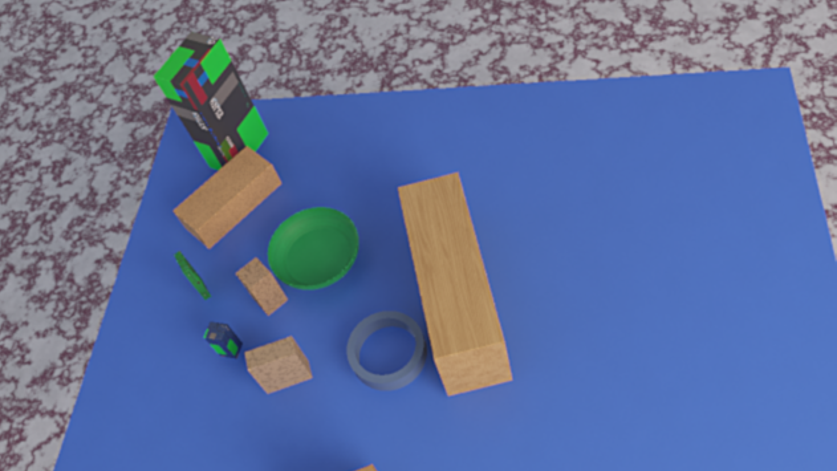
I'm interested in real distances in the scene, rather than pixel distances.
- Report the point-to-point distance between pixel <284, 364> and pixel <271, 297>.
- 12 centimetres
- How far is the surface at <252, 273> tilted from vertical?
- 90°
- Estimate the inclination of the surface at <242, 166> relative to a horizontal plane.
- 0°
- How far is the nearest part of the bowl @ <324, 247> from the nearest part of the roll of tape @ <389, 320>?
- 7 centimetres
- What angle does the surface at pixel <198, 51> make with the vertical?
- 90°
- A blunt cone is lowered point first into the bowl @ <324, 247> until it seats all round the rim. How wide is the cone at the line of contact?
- 12 centimetres
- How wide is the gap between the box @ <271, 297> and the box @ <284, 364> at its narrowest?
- 8 centimetres
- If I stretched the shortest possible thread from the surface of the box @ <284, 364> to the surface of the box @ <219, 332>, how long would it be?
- 5 centimetres
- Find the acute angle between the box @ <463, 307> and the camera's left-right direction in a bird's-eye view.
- 79°
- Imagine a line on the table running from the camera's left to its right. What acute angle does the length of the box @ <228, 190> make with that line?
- 47°
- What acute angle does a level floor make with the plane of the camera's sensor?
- 34°
